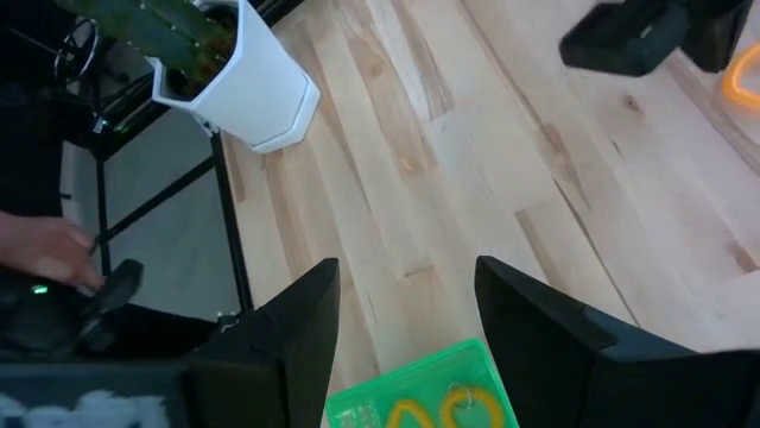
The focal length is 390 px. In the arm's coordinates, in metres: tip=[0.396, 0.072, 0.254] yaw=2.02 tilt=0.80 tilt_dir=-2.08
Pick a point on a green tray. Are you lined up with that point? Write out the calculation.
Green tray: pixel (457, 367)
Where the gripper would land if lowered vertically: (546, 306)
Error right in the image ≈ -0.078 m
Error up in the image ≈ -0.052 m
Image right, in the arm's axes = (cos(yaw), sin(yaw)) = (cos(2.02), sin(2.02)) = (-0.434, 0.901)
Image up, in the arm's axes = (-sin(yaw), cos(yaw)) = (-0.901, -0.434)
Move = error right × image right + error up × image up = -0.078 × (-0.434, 0.901) + (-0.052) × (-0.901, -0.434) = (0.081, -0.048) m
Target = tip + move = (0.396, 0.072) + (0.081, -0.048) = (0.477, 0.024) m
Length of the move = √(0.081² + (-0.048)²) = 0.094 m
Lined up (within 0.02 m)? 0.094 ≥ 0.02, so no
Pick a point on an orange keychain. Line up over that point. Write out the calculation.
Orange keychain: pixel (738, 93)
Where the gripper would land if lowered vertically: (546, 306)
Error right in the image ≈ 0.153 m
Error up in the image ≈ 0.156 m
Image right, in the arm's axes = (cos(yaw), sin(yaw)) = (cos(2.02), sin(2.02)) = (-0.434, 0.901)
Image up, in the arm's axes = (-sin(yaw), cos(yaw)) = (-0.901, -0.434)
Move = error right × image right + error up × image up = 0.153 × (-0.434, 0.901) + 0.156 × (-0.901, -0.434) = (-0.207, 0.070) m
Target = tip + move = (0.396, 0.072) + (-0.207, 0.070) = (0.189, 0.142) m
Length of the move = √((-0.207)² + 0.070²) = 0.219 m
Lined up to begin with (within 0.02 m)? 0.219 ≥ 0.02, so no
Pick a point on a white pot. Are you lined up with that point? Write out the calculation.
White pot: pixel (259, 99)
Where the gripper would land if lowered vertically: (546, 306)
Error right in the image ≈ -0.252 m
Error up in the image ≈ 0.218 m
Image right, in the arm's axes = (cos(yaw), sin(yaw)) = (cos(2.02), sin(2.02)) = (-0.434, 0.901)
Image up, in the arm's axes = (-sin(yaw), cos(yaw)) = (-0.901, -0.434)
Move = error right × image right + error up × image up = -0.252 × (-0.434, 0.901) + 0.218 × (-0.901, -0.434) = (-0.087, -0.322) m
Target = tip + move = (0.396, 0.072) + (-0.087, -0.322) = (0.309, -0.250) m
Length of the move = √((-0.087)² + (-0.322)²) = 0.334 m
Lined up (within 0.02 m)? 0.334 ≥ 0.02, so no
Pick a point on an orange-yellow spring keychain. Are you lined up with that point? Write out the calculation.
Orange-yellow spring keychain: pixel (470, 394)
Where the gripper would land if lowered vertically: (546, 306)
Error right in the image ≈ -0.069 m
Error up in the image ≈ -0.073 m
Image right, in the arm's axes = (cos(yaw), sin(yaw)) = (cos(2.02), sin(2.02)) = (-0.434, 0.901)
Image up, in the arm's axes = (-sin(yaw), cos(yaw)) = (-0.901, -0.434)
Move = error right × image right + error up × image up = -0.069 × (-0.434, 0.901) + (-0.073) × (-0.901, -0.434) = (0.096, -0.030) m
Target = tip + move = (0.396, 0.072) + (0.096, -0.030) = (0.492, 0.042) m
Length of the move = √(0.096² + (-0.030)²) = 0.101 m
Lined up (within 0.02 m)? 0.101 ≥ 0.02, so no
